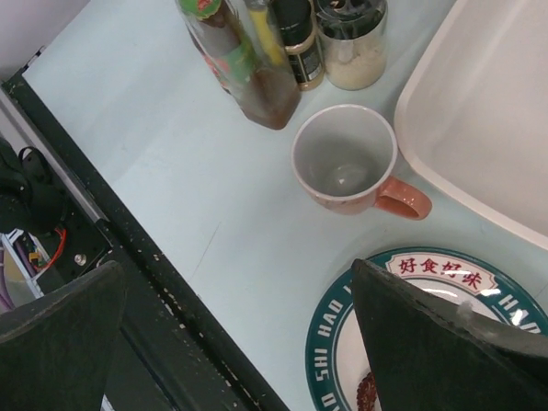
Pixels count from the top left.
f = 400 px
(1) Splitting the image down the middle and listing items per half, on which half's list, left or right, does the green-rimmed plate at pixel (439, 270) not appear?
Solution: left
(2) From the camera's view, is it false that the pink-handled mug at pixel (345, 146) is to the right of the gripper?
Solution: no
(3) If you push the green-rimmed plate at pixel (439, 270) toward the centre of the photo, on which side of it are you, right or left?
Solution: right
